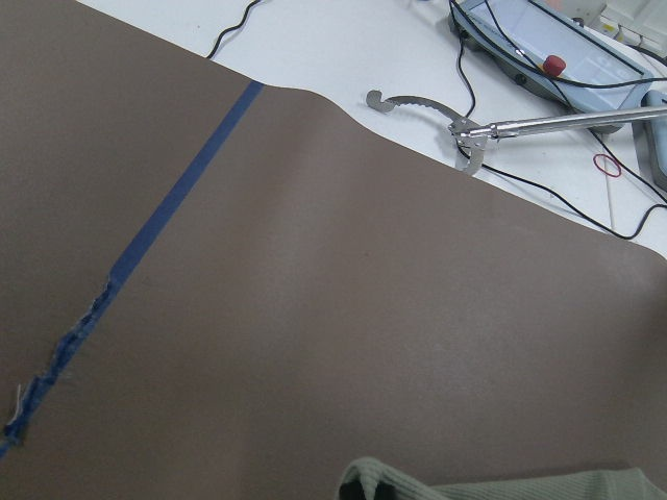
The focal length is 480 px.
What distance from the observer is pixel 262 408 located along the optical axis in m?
0.23

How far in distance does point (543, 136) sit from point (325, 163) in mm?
423

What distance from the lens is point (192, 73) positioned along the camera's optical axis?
1.165 feet

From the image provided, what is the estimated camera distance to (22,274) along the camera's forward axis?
236 mm

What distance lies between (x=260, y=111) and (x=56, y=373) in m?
0.22

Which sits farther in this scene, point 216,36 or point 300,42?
point 300,42

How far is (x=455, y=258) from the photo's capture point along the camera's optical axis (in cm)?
32.5

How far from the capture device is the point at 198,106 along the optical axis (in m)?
0.34

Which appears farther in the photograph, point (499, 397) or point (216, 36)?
point (216, 36)

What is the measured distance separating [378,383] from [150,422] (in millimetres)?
114

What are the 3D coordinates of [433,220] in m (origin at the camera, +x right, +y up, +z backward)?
(0.069, 0.023, -0.340)

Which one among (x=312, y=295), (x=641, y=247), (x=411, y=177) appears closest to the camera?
(x=312, y=295)

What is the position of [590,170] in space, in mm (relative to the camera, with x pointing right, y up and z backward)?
(334, 108, -630)

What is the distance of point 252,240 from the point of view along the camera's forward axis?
0.941ft

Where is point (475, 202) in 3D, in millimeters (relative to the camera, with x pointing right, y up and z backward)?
(106, 38, -365)

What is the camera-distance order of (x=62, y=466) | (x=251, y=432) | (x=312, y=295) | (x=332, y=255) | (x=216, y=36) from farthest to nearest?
1. (x=216, y=36)
2. (x=332, y=255)
3. (x=312, y=295)
4. (x=251, y=432)
5. (x=62, y=466)

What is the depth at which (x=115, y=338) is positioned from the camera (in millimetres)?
232

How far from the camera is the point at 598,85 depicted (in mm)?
698

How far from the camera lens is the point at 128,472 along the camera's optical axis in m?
0.20

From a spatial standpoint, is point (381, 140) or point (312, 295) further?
point (381, 140)

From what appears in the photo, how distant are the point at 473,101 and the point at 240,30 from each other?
0.31 meters

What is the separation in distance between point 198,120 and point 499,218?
22.7 cm

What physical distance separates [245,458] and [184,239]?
0.12 metres
